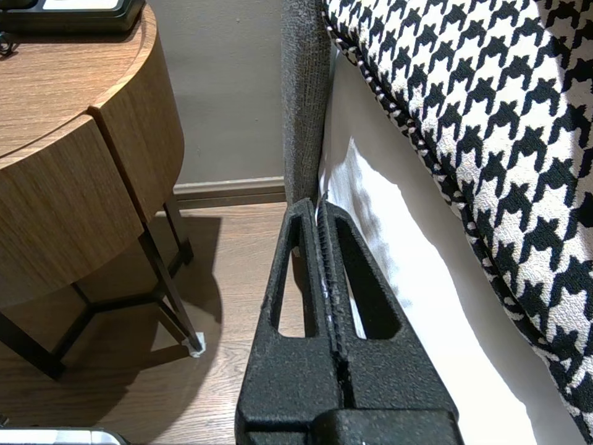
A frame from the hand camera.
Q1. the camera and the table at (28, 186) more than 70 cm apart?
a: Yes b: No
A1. b: No

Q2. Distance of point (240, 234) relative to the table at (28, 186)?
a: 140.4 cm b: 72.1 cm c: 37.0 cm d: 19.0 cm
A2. b: 72.1 cm

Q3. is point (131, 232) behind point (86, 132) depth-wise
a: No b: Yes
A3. b: Yes

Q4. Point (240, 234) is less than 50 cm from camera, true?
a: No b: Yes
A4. a: No

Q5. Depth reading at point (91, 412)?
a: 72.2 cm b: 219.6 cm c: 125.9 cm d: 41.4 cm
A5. a: 72.2 cm

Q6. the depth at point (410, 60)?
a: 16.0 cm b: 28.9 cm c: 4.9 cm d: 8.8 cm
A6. b: 28.9 cm

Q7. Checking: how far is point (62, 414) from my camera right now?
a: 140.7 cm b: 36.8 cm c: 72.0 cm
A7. c: 72.0 cm

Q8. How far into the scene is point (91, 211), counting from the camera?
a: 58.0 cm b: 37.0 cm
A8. b: 37.0 cm

